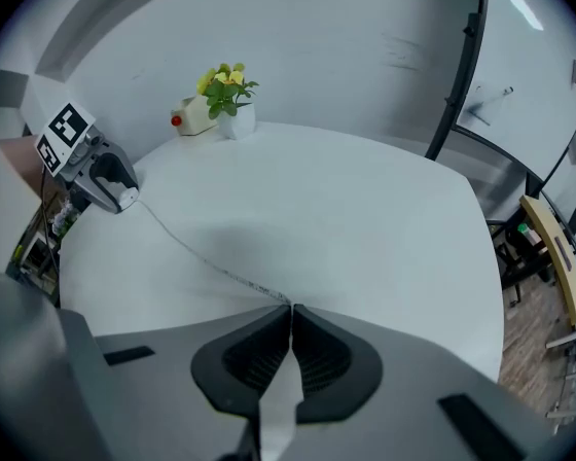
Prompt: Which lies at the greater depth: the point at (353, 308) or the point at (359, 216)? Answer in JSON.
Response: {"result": "point at (359, 216)"}

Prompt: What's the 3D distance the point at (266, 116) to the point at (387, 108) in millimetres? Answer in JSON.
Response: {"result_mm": 514}

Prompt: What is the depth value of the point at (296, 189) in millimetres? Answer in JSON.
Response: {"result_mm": 195}

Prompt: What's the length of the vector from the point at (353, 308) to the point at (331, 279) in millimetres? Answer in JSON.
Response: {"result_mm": 29}

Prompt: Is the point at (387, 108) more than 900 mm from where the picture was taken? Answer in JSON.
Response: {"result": false}

